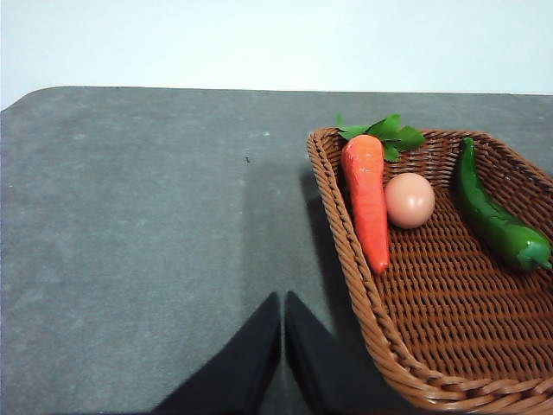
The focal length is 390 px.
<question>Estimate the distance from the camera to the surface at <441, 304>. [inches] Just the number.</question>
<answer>10.8</answer>
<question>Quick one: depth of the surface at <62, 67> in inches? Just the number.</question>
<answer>25.9</answer>
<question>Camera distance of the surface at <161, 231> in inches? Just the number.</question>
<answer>13.6</answer>
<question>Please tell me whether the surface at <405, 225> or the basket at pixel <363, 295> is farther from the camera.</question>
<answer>surface at <405, 225></answer>
